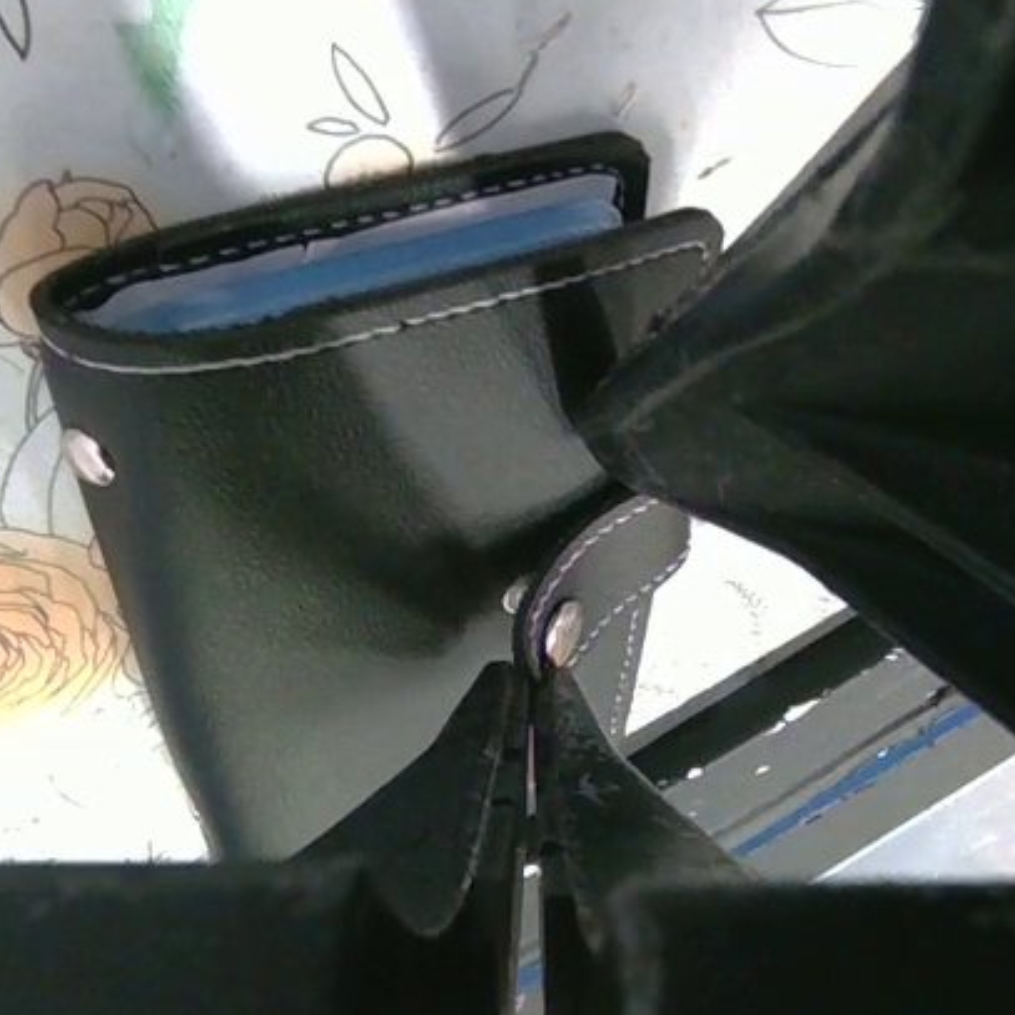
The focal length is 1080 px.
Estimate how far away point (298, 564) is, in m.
0.126
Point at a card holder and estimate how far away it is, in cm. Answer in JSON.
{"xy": [357, 480], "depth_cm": 12.1}
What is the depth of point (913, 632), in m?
0.106
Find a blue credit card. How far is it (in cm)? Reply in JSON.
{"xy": [372, 268], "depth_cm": 11.6}
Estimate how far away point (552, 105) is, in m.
0.121
